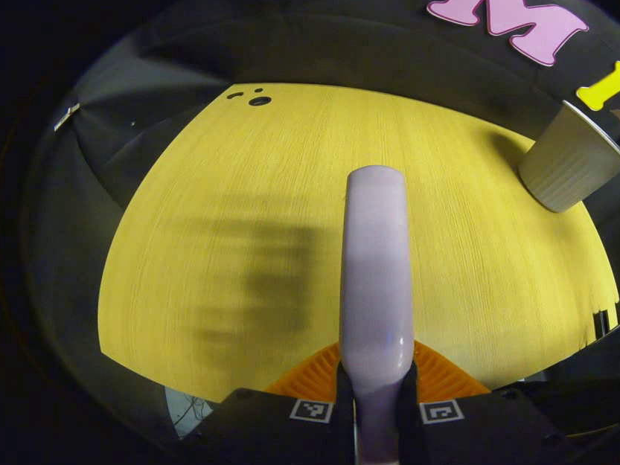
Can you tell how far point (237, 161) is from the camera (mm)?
368 mm
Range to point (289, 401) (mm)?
67 mm
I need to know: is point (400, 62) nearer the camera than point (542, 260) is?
No
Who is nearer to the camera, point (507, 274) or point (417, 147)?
Point (507, 274)
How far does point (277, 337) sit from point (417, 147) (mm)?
427 mm
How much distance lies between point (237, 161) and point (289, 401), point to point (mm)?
377 mm
